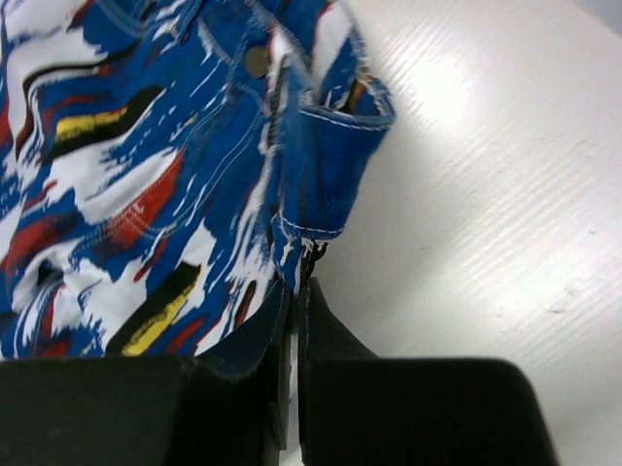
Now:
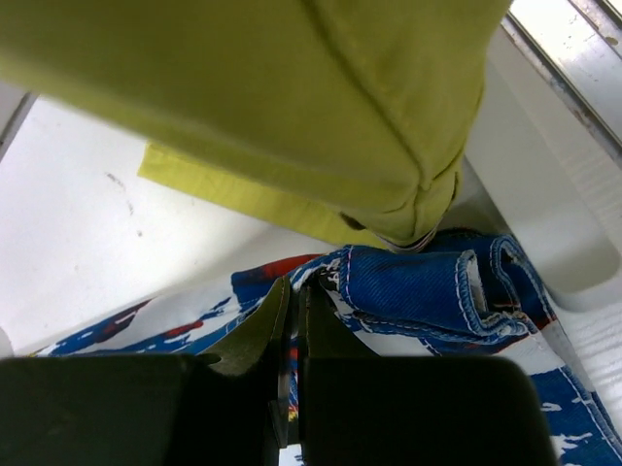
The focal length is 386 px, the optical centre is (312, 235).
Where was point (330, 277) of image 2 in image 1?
moved
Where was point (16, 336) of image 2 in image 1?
out of view
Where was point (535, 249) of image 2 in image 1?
out of view
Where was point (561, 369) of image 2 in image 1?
out of view
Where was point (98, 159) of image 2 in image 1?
out of view
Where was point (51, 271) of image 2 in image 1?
out of view
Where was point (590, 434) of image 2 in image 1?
out of view
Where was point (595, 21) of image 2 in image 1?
out of view
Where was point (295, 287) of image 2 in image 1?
on the gripper
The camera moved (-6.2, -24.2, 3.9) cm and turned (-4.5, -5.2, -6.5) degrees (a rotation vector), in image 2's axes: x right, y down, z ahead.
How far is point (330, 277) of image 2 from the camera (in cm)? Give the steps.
Same point in image 1: it moved, so can't triangulate
Estimated depth ≈ 14.7 cm
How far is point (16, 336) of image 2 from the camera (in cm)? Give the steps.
Same point in image 1: out of view, so can't triangulate
Estimated depth ≈ 39.9 cm
